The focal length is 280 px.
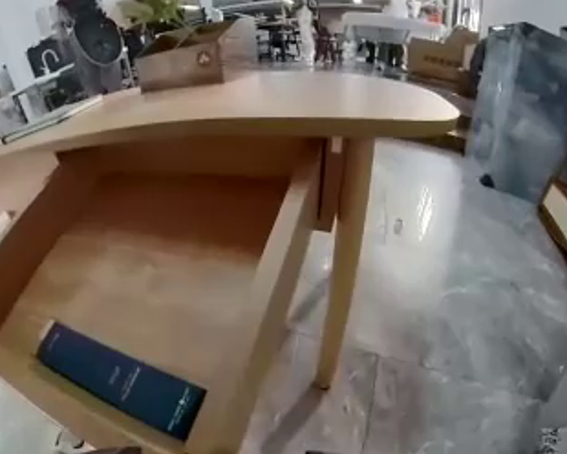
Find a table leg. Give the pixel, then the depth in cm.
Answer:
[344,264], 35.2 cm

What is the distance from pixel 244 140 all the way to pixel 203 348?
0.227 meters

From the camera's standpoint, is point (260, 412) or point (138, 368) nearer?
point (138, 368)

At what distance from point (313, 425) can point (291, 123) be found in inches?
17.88

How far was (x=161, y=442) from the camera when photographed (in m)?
0.112

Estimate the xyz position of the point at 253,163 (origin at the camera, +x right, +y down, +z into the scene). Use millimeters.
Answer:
(-33, -73, 331)

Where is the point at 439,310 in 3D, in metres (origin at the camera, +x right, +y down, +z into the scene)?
(0.401, 0.185, 0.659)

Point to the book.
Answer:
[117, 379]

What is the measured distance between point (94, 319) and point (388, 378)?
0.530m

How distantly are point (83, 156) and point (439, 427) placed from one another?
0.754m

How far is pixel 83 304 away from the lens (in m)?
0.232

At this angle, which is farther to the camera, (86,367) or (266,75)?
(266,75)

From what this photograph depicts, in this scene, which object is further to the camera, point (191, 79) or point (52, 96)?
point (52, 96)

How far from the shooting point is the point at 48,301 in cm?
23.6

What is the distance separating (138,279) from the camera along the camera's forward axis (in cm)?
25.3

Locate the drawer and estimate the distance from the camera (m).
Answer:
(154, 264), 0.265 m

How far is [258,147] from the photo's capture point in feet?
1.042

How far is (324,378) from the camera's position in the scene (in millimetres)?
447

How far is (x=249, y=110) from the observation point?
24.6cm

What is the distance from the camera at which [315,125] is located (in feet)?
0.730
